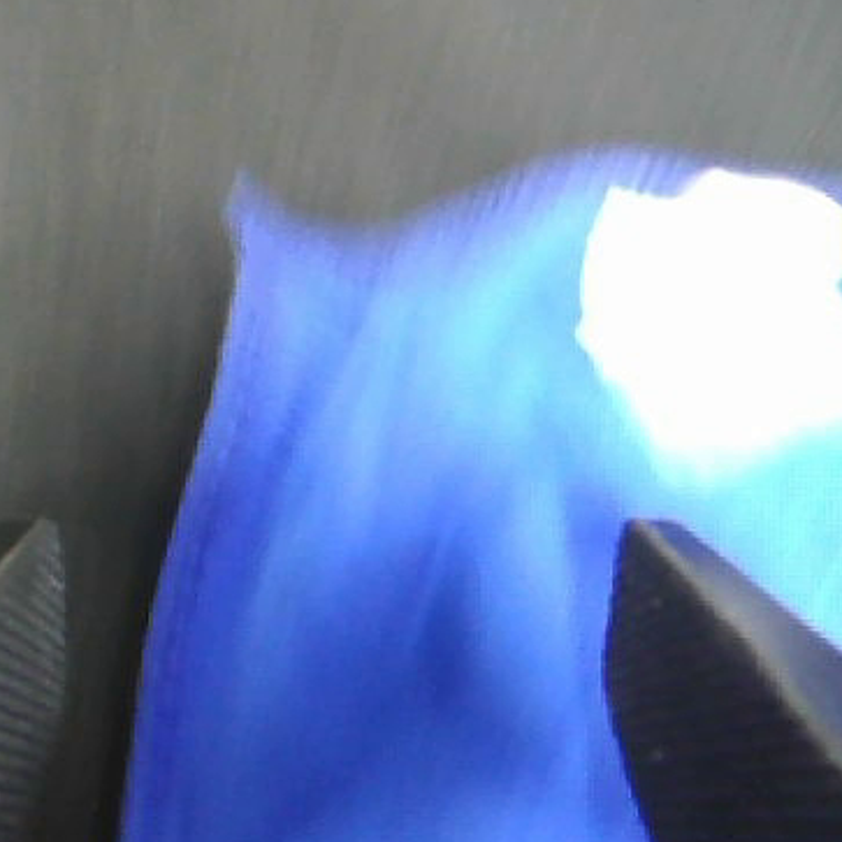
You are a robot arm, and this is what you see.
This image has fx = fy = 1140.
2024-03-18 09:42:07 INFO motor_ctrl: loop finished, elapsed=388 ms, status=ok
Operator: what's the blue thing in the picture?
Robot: it looks like a piece of blue cloth with some soft folds in it.
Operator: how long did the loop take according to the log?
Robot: the loop took 388 ms.
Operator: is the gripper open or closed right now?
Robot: it's open
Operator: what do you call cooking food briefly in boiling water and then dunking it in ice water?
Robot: blanching
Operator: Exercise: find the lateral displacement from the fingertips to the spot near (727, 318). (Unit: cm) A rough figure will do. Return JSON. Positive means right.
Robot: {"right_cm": 5}
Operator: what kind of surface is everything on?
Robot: it's a plain, dark grey surface.
